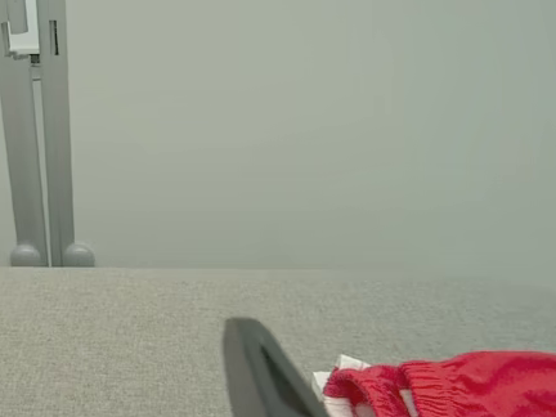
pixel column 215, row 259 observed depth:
79.1 cm
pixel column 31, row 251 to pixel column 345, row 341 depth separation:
33.1 cm
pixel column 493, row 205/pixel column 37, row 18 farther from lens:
pixel column 493, row 205
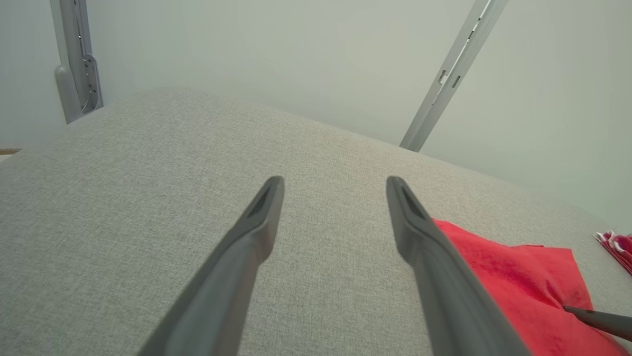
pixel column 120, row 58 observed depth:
74.5 cm
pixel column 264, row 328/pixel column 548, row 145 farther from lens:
pixel column 548, row 145
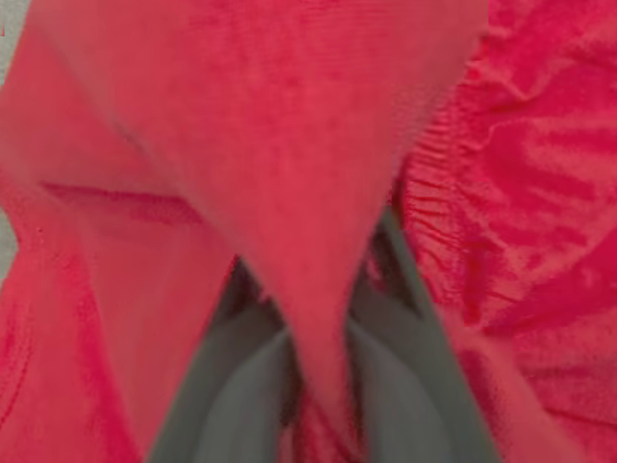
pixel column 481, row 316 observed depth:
20.2 cm
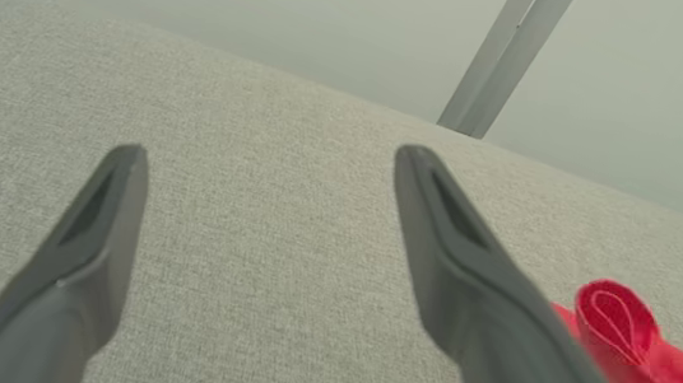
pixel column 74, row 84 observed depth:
37.0 cm
